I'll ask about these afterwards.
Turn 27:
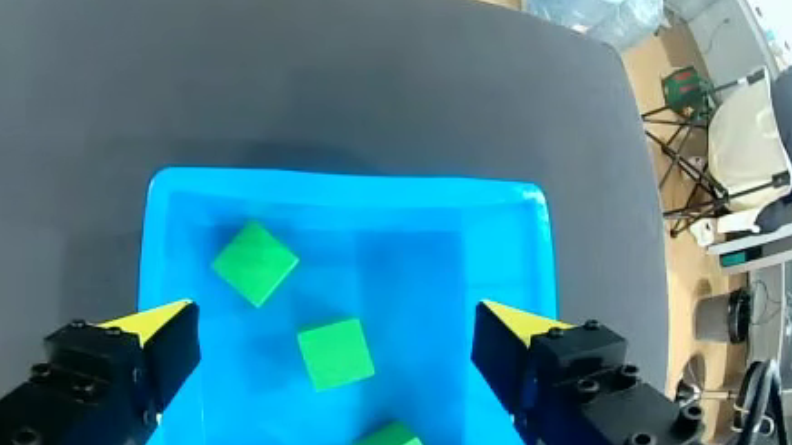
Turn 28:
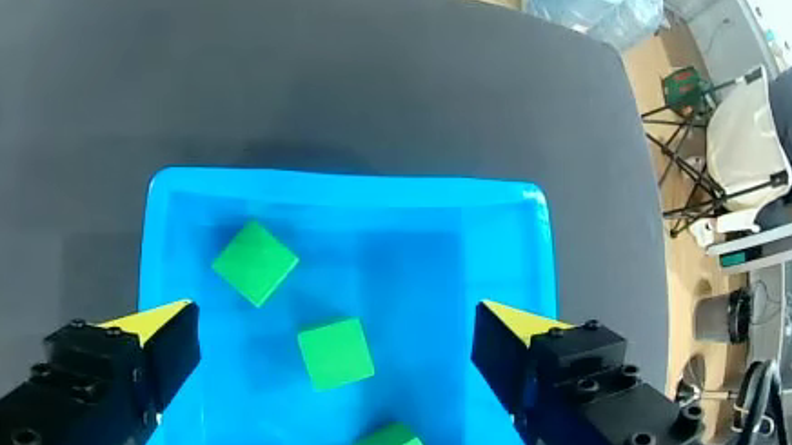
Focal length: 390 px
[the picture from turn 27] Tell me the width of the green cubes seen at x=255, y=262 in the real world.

1.2 inches

